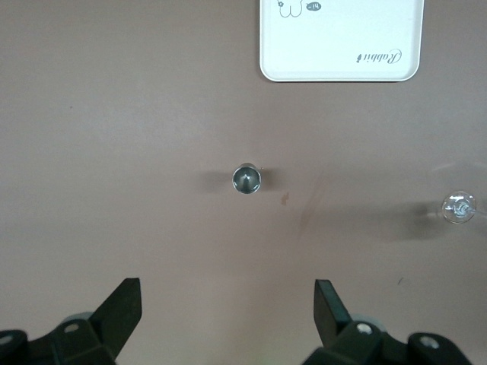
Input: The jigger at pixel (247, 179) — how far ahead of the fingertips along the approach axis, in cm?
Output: Something like 34.6 cm.
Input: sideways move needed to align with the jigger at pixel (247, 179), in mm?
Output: Best guess: 13 mm to the right.
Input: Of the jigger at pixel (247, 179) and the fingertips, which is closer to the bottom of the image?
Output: The fingertips are nearer the bottom of the image than the jigger at pixel (247, 179).
